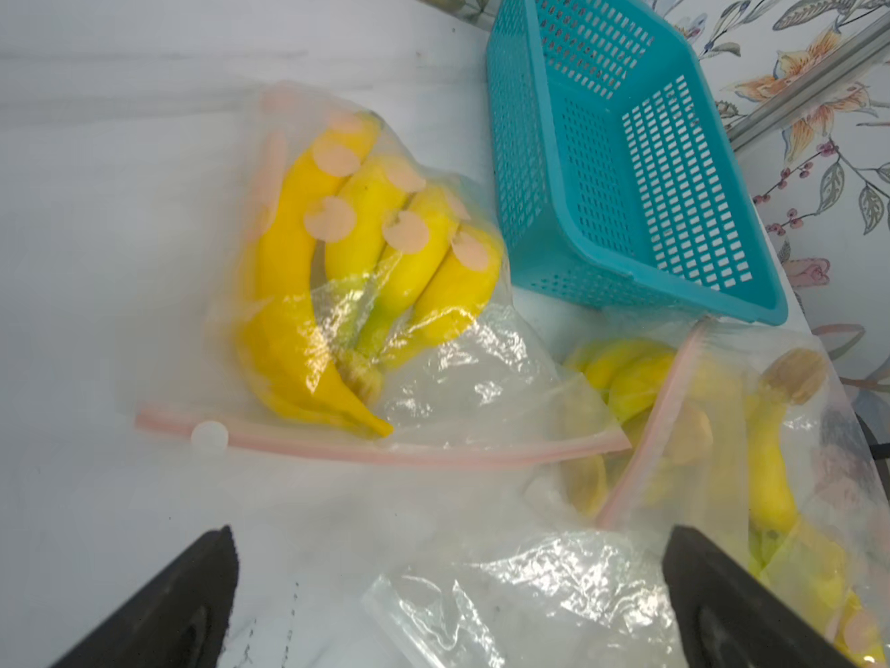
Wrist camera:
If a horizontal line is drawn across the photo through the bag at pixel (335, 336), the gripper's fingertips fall below it.
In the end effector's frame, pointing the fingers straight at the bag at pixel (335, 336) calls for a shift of 54 millimeters to the left and 21 millimeters down.
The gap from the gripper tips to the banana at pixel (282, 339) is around 133 millimeters.
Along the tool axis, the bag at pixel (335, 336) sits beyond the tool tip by 118 millimeters.
